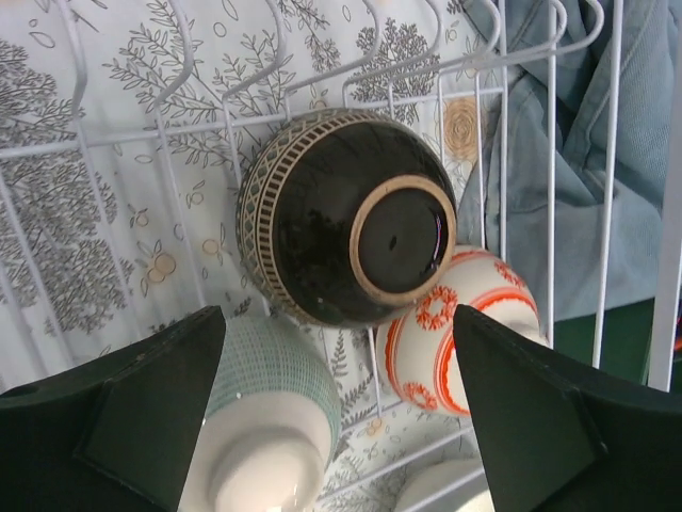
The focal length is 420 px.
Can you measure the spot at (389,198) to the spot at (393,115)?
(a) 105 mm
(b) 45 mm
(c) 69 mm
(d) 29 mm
a
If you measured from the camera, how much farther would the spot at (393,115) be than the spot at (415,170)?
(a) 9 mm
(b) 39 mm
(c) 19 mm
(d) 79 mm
d
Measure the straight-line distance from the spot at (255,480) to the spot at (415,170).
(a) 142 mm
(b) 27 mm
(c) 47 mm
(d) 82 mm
a
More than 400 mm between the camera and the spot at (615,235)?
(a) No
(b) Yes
a
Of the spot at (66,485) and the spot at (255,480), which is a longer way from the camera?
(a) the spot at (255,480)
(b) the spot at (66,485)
a
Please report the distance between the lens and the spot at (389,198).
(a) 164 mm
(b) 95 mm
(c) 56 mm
a
